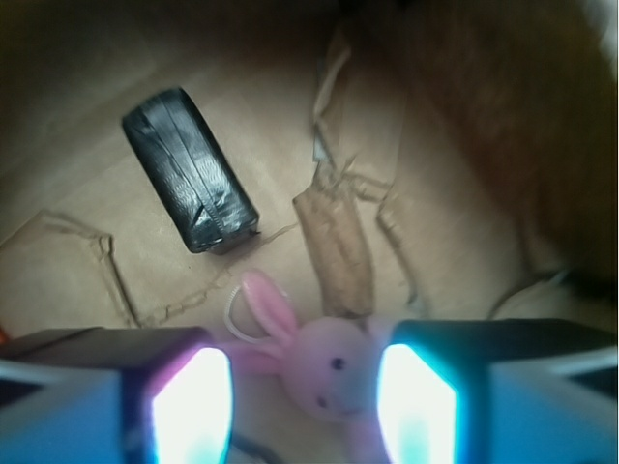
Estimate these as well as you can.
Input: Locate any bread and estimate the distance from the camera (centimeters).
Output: I can't see the bread here.
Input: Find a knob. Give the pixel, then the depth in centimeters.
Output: This image doesn't seem to have a knob in it.
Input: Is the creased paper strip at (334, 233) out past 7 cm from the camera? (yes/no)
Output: Yes.
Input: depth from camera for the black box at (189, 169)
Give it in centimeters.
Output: Around 11 cm.
